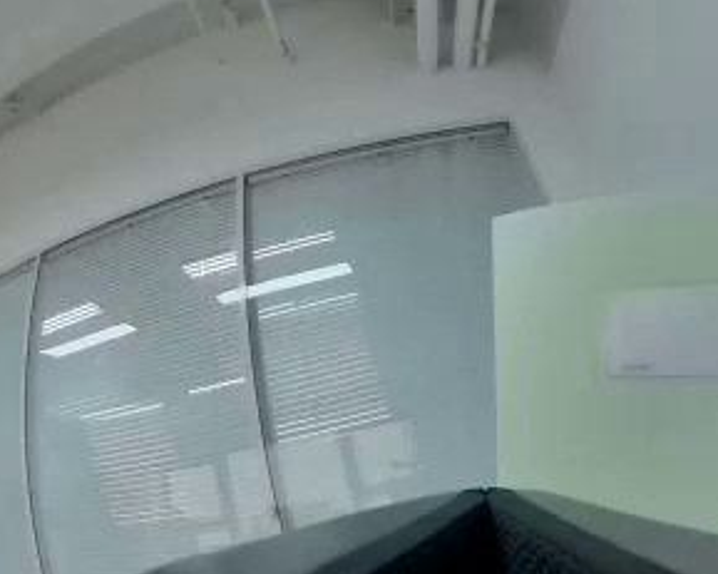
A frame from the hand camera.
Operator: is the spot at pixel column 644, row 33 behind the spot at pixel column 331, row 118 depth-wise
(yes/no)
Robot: No
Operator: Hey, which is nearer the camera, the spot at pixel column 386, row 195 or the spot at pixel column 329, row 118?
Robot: The spot at pixel column 386, row 195
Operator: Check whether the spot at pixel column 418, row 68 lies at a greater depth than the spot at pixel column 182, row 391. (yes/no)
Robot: Yes
